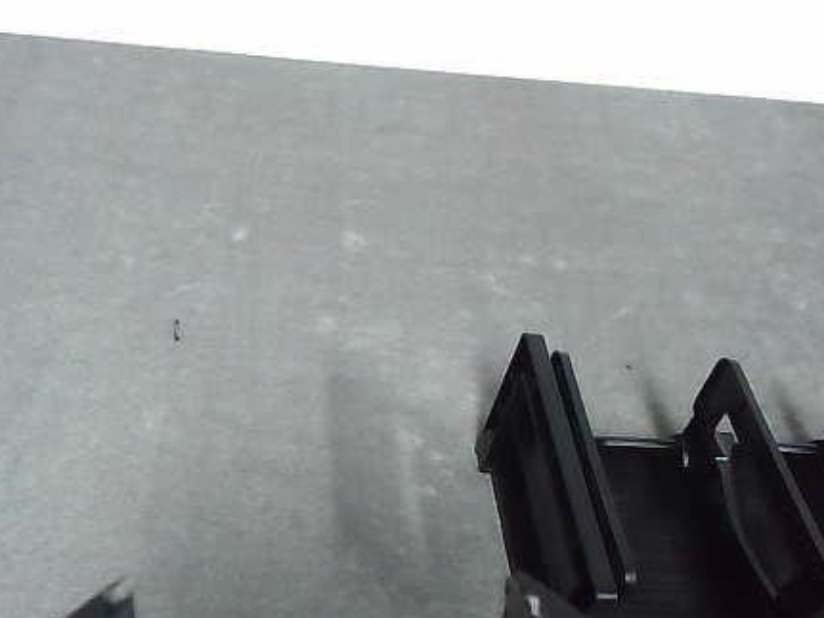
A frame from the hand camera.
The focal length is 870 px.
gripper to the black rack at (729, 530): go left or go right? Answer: From what I can see, right.
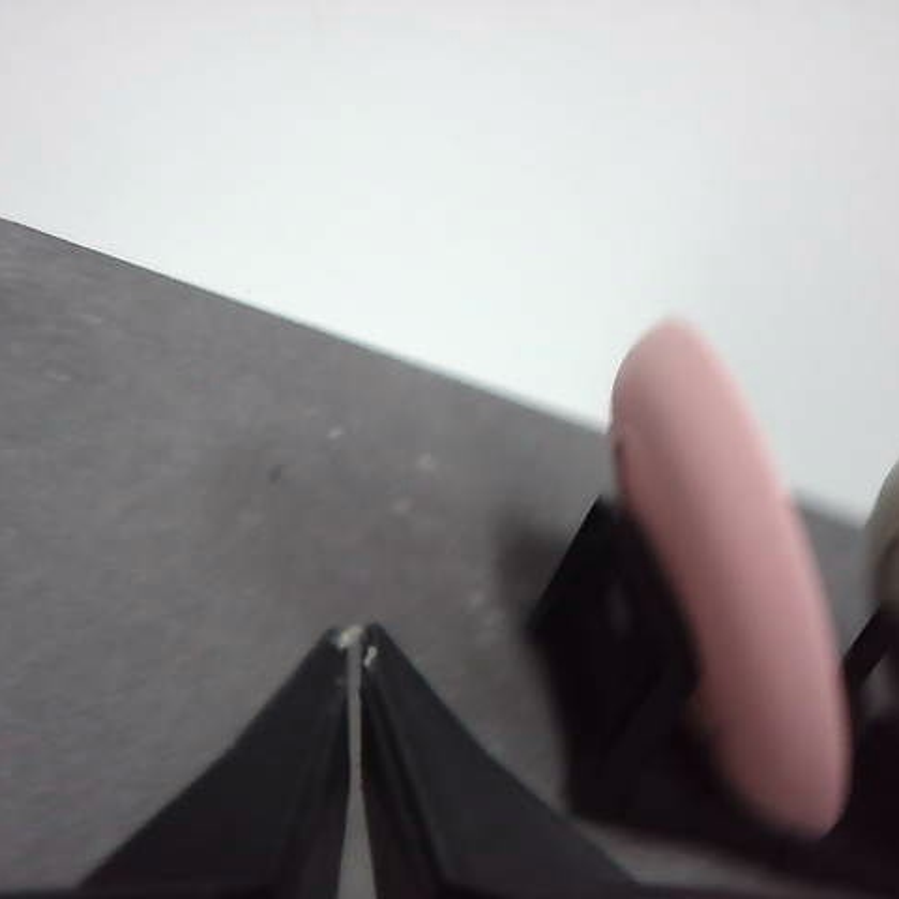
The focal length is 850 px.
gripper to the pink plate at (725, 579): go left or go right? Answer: From what I can see, right.
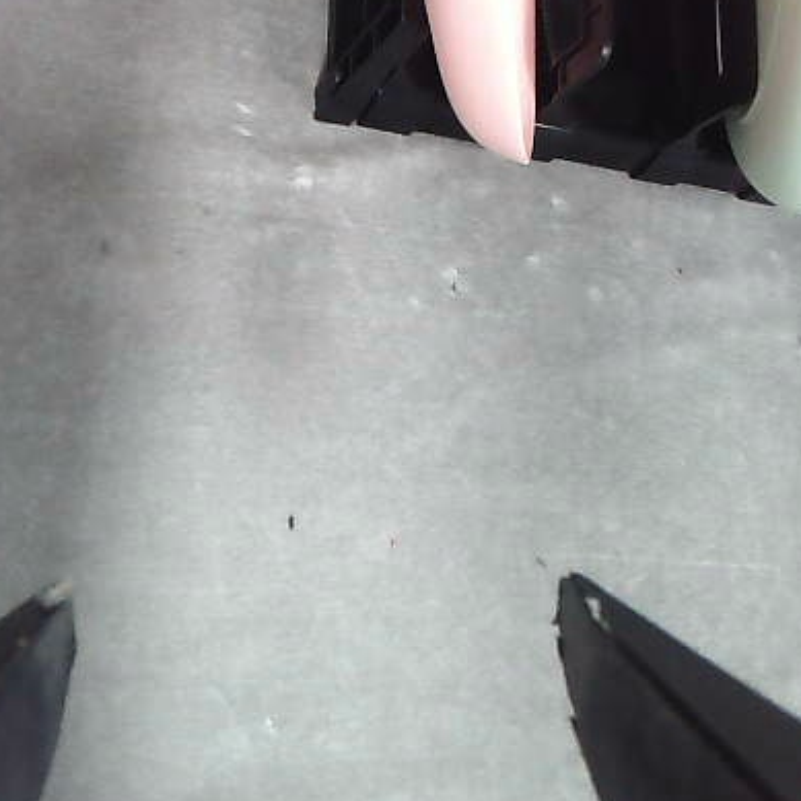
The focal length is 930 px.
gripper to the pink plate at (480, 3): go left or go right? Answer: From what I can see, right.
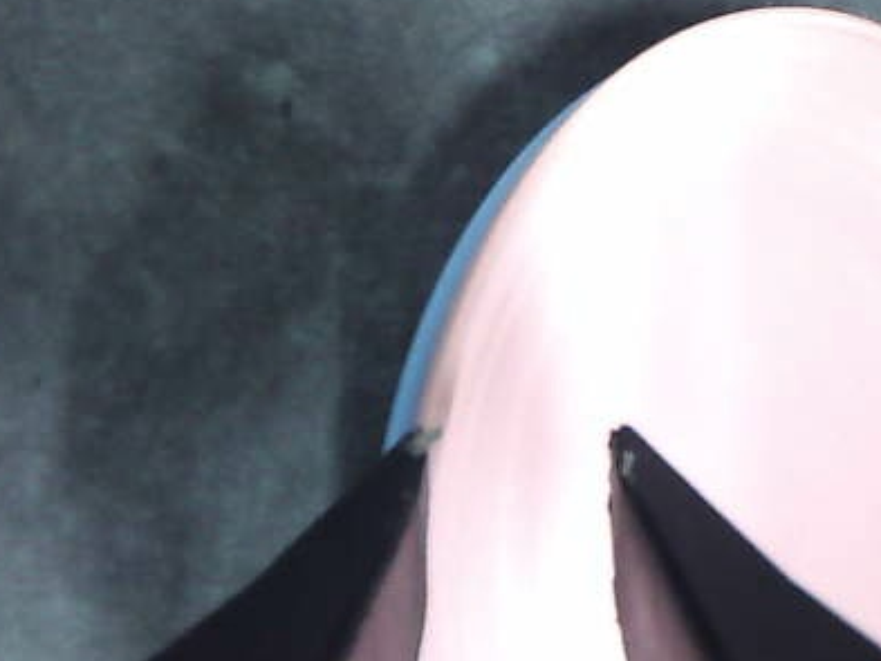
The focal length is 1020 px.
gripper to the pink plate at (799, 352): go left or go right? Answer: From what I can see, right.
